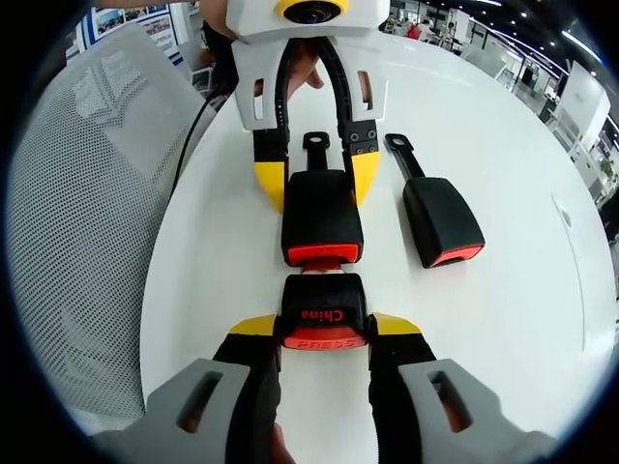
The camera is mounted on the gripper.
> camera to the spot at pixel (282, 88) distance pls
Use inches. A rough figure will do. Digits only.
4
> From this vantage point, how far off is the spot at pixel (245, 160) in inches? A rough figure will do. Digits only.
8
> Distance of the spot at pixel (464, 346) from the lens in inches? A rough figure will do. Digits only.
4
